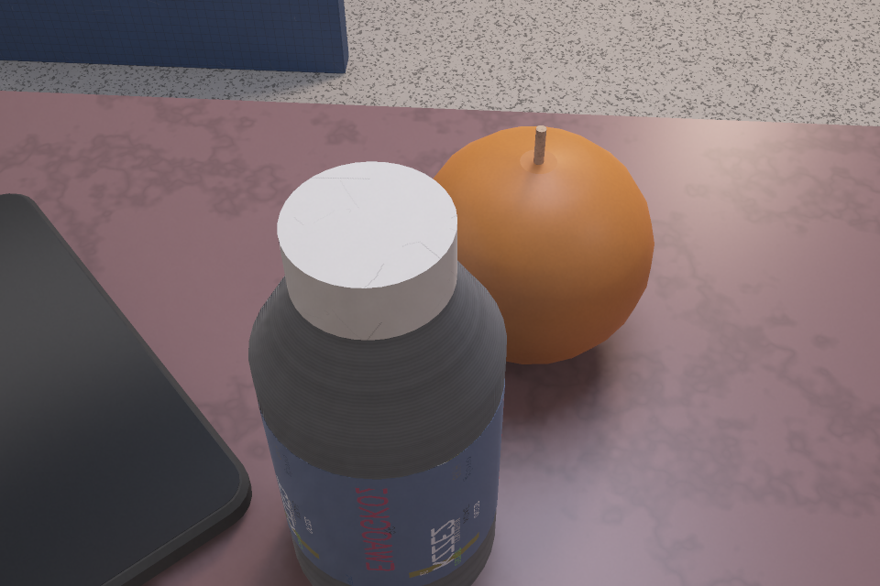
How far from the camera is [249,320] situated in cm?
28.8

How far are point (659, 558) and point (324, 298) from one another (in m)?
0.12

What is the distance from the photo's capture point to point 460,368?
0.584ft

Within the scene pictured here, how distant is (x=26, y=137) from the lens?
343mm

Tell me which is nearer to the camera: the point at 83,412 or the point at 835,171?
the point at 83,412

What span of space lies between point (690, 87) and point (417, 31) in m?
0.40

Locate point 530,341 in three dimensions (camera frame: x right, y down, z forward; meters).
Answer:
(0.022, 0.012, 0.247)

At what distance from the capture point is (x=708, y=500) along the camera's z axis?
249 mm

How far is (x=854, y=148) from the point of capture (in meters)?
0.34

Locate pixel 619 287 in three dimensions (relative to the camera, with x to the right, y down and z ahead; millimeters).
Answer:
(43, -1, 244)

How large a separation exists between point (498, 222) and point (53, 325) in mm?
128

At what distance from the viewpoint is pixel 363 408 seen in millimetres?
174

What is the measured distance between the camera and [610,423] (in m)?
0.26

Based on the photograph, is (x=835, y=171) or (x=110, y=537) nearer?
(x=110, y=537)

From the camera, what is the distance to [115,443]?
251mm

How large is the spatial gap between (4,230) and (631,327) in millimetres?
186

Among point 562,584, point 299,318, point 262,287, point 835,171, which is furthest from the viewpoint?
point 835,171

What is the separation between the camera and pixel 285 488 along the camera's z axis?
206mm

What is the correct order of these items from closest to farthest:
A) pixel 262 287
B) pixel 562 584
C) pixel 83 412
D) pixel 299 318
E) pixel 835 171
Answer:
pixel 299 318 → pixel 562 584 → pixel 83 412 → pixel 262 287 → pixel 835 171

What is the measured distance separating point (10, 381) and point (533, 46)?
1271mm

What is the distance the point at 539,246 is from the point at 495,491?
5.7cm

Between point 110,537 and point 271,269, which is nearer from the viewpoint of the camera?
point 110,537

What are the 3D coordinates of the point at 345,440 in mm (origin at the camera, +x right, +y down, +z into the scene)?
(-16, 26, 176)
